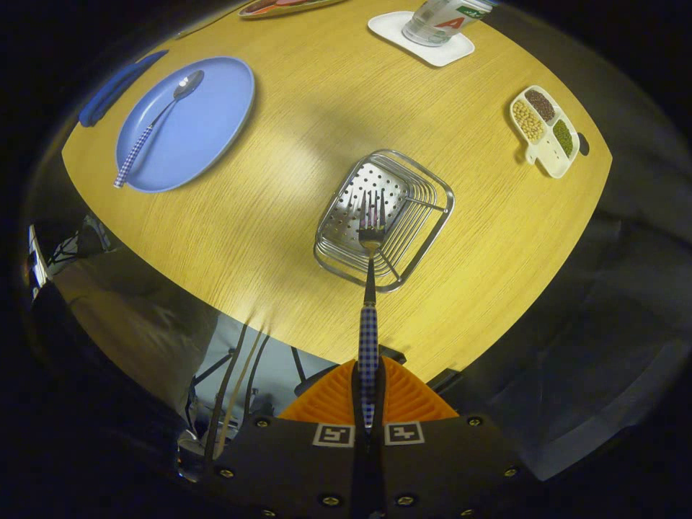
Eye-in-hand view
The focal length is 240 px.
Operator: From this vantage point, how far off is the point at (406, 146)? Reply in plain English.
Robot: That's 23 centimetres.
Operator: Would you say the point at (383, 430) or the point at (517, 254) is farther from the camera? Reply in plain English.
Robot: That would be the point at (517, 254).
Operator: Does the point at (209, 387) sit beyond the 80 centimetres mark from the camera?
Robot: Yes.
